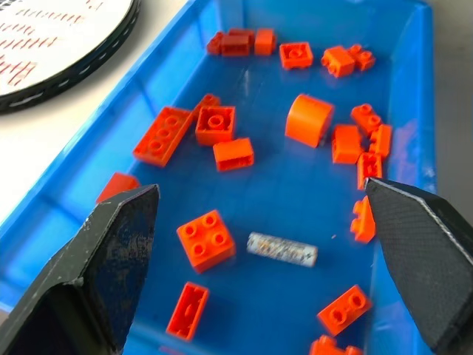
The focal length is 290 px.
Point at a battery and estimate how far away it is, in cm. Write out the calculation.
Location: (282, 250)
Edges: (248, 241), (316, 257)
Apparent size = √((316 − 248)² + (257 − 241)²) = 70 px
Real size ≈ 4.5 cm
Distance from the camera = focal length × real size / apparent size = 290 × 4.5 / 70 = 18.6 cm
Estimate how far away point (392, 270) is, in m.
0.085
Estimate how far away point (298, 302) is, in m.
0.184
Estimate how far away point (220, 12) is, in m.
0.329
